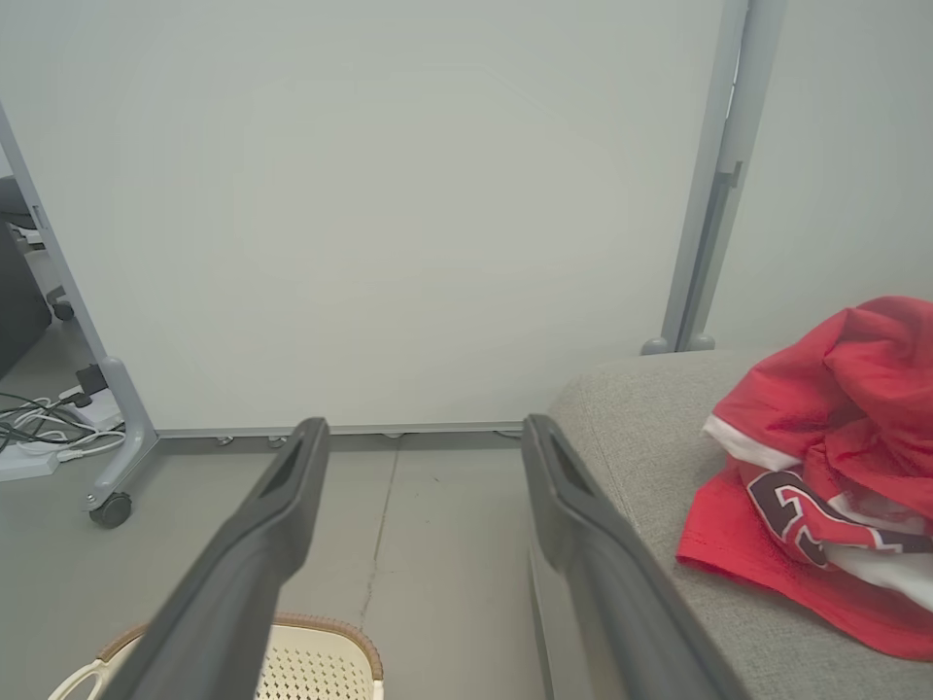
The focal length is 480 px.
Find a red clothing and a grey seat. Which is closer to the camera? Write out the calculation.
Red clothing: at (877, 467), depth ≈ 23.6 cm
Grey seat: at (634, 427), depth ≈ 40.2 cm
Comparison: 23.6 < 40.2
Answer: red clothing
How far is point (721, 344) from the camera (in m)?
0.774
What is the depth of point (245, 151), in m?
0.655
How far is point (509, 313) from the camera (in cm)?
76.4
